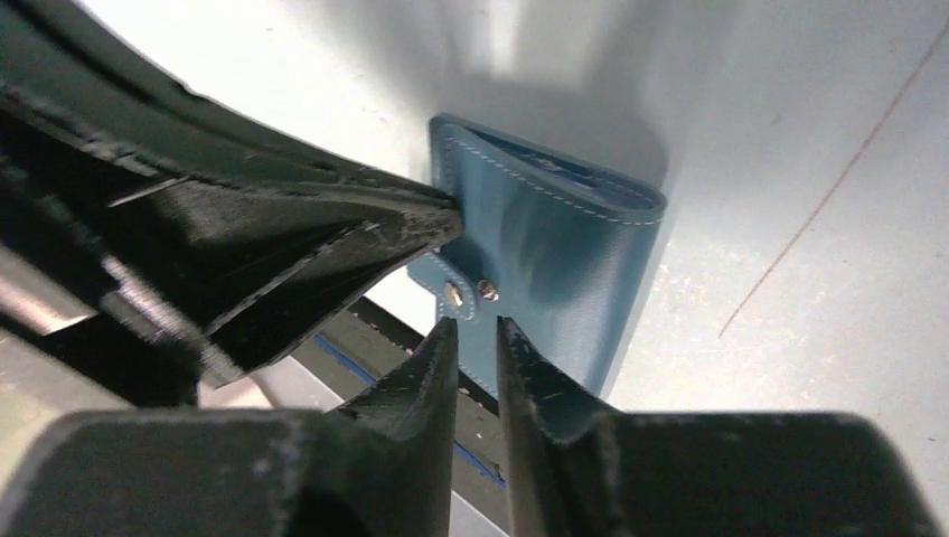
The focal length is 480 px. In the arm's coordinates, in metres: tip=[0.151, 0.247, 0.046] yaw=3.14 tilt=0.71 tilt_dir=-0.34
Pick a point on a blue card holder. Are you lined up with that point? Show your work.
Blue card holder: at (542, 265)
Going straight down, the gripper lands at: (510, 296)
Offset right in the picture ≈ 0.010 m
Offset up in the picture ≈ 0.018 m
Picture right, in the arm's axes = (cos(yaw), sin(yaw)) = (cos(3.14), sin(3.14)) = (-1.000, 0.002)
Picture up, in the arm's axes = (-sin(yaw), cos(yaw)) = (-0.002, -1.000)
Move = offset right × picture right + offset up × picture up = 0.010 × (-1.000, 0.002) + 0.018 × (-0.002, -1.000) = (-0.010, -0.018) m
Goal = tip + move = (0.151, 0.247) + (-0.010, -0.018) = (0.141, 0.229) m
Length of the move = √((-0.010)² + (-0.018)²) = 0.021 m
Lined up (within 0.02 m)? 0.021 ≥ 0.02, so no
